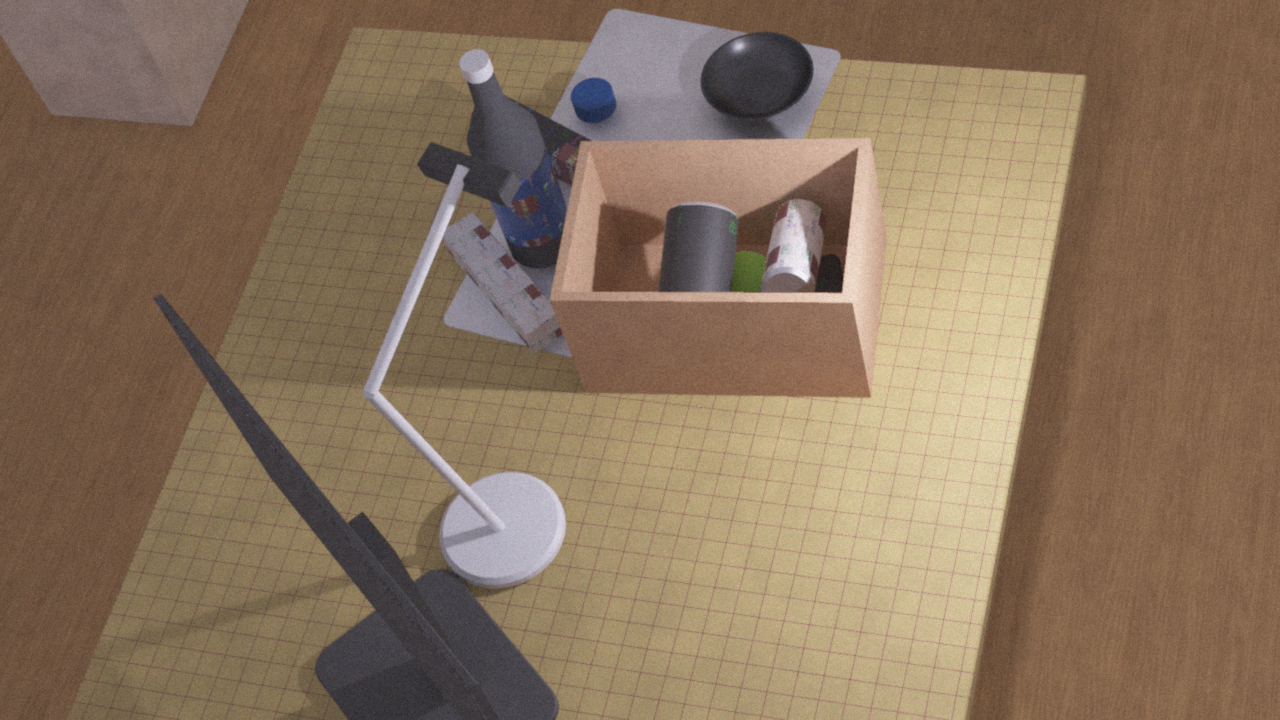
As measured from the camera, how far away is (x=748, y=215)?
90.75 inches

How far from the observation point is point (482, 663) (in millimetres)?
2124

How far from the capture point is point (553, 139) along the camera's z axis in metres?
2.430

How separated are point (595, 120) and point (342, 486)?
1.717 ft

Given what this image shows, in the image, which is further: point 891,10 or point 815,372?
point 891,10

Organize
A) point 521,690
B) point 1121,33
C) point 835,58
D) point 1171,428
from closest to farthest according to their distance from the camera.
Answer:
1. point 521,690
2. point 835,58
3. point 1171,428
4. point 1121,33

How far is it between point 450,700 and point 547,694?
0.156m

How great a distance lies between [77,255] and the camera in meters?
3.746

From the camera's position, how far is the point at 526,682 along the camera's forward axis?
2103 millimetres

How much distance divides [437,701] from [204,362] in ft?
1.430

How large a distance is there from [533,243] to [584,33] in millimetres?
1518

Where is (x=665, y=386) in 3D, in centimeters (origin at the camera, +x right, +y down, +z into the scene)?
(2.6, 2.7, 225.5)

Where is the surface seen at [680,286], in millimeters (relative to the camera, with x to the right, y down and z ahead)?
(40, -73, 2176)

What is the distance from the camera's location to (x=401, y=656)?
214.5 cm

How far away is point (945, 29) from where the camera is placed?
365.2cm

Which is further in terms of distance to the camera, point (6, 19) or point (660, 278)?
point (6, 19)

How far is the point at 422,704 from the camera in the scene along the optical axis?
6.928 ft
